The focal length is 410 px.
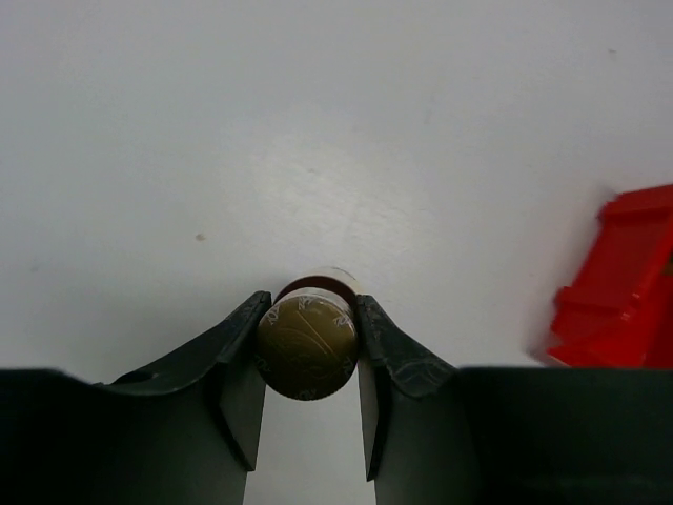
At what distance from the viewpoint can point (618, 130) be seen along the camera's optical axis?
14.92 inches

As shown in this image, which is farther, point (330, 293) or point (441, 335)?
point (441, 335)

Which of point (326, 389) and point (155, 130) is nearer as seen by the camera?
point (326, 389)

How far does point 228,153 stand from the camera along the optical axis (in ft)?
1.054

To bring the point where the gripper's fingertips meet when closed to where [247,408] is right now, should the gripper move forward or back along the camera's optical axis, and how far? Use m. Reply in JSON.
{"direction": "back", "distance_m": 0.043}

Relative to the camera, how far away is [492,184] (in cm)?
35.7

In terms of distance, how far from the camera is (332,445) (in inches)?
13.07

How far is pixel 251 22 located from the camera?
0.325 m

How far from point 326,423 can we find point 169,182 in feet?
0.740

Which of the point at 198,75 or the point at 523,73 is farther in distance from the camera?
the point at 523,73

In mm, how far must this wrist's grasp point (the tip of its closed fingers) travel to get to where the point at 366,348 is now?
47

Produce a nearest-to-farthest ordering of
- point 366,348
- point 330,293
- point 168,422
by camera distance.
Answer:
point 168,422, point 366,348, point 330,293

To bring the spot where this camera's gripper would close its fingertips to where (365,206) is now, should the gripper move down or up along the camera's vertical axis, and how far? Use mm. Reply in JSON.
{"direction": "up", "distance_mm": 57}

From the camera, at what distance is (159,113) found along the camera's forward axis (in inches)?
12.33

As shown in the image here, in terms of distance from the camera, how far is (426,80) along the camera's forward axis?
1.144 feet

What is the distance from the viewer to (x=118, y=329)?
30.7 cm

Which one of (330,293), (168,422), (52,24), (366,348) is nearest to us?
(168,422)

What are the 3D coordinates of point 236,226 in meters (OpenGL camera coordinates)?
(-0.072, 0.023, -0.322)

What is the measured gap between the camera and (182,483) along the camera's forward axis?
69mm

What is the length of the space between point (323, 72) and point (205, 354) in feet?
0.984

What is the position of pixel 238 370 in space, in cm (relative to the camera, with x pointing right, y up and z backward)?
(-2.1, -2.7, -9.6)

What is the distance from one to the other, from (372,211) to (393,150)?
0.054 meters

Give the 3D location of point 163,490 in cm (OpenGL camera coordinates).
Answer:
(-2.5, -3.6, -6.3)

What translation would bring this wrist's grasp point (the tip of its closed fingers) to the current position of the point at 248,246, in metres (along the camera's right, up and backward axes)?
(-0.057, 0.024, -0.174)

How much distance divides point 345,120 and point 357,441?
0.859 ft

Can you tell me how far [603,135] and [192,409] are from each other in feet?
1.431

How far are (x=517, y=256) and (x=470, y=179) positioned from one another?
80 mm
